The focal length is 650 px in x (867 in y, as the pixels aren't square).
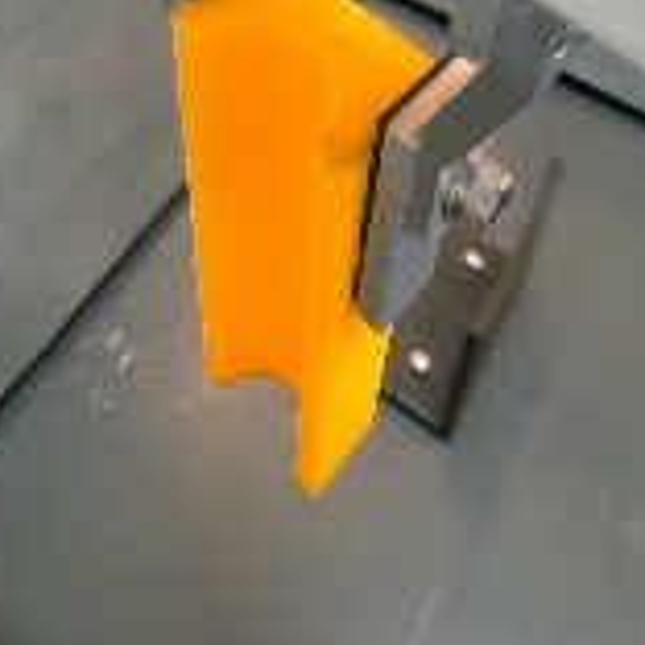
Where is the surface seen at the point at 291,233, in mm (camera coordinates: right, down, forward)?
(-8, -16, 156)

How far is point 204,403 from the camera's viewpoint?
1.257ft

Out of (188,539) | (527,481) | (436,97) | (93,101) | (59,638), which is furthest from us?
(93,101)

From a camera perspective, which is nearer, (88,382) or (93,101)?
(88,382)

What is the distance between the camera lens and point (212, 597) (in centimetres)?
32.8

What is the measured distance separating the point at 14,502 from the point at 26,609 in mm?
49

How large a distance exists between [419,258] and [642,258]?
39.0 cm

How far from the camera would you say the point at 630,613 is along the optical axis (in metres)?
0.340

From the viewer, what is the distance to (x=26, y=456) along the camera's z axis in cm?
35.8

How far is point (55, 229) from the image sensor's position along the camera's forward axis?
1.293ft

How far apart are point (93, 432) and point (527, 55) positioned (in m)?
0.326

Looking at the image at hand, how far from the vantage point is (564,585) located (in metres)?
0.345

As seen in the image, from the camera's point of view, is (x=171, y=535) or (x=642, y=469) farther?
(x=642, y=469)

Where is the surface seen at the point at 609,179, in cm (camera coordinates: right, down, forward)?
(20.9, -7.8, 49.6)

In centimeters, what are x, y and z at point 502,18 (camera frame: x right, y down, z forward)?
(2.6, -3.4, 9.8)

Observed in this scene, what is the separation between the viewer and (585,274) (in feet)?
1.476

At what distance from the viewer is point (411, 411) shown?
15.10 inches

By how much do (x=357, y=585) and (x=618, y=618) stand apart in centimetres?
13.0

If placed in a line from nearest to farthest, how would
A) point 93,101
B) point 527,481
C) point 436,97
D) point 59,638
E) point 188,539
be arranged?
point 436,97 → point 59,638 → point 188,539 → point 527,481 → point 93,101

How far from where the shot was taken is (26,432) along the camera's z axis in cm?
36.6

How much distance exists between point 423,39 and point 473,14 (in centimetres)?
49.2

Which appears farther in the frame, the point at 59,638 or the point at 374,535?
the point at 374,535
